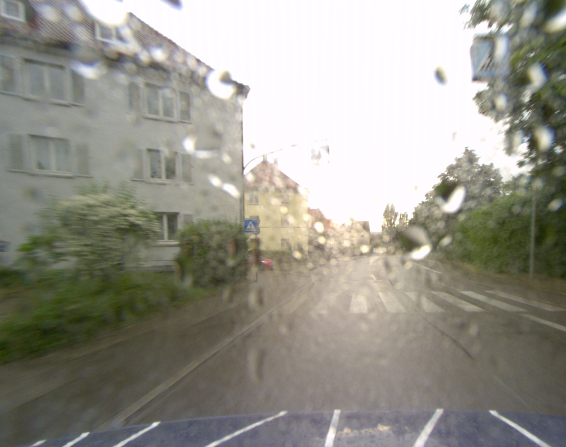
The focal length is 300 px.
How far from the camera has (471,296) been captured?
31.3 feet

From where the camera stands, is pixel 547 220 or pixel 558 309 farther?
pixel 547 220

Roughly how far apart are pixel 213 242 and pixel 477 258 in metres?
15.7

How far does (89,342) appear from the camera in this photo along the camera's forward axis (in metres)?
5.63

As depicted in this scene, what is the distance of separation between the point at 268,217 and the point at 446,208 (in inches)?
870

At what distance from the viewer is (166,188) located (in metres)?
14.8

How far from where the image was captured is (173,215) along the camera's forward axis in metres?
15.1

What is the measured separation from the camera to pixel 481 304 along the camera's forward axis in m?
7.93

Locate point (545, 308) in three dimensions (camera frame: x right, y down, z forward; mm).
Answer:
(7254, 2297, 6986)

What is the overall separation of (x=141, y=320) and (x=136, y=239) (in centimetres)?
180

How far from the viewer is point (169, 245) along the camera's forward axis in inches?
587

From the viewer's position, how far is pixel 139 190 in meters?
14.5

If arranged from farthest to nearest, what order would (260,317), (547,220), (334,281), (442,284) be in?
(334,281) > (442,284) > (547,220) > (260,317)

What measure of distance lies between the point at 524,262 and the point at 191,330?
13.7m

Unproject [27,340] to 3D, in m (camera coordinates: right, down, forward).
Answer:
(-3.42, 1.65, 4.71)

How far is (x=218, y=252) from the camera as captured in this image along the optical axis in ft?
38.0

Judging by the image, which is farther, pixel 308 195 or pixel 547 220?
pixel 308 195

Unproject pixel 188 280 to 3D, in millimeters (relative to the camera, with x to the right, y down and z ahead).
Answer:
(-3236, 2094, 11416)

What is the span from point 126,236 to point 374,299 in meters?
7.45

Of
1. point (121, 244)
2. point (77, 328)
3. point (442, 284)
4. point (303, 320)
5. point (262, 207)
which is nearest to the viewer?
point (77, 328)

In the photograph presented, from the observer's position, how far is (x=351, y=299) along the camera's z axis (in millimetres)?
10271

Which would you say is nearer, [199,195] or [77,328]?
[77,328]

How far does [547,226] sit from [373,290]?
7.36m
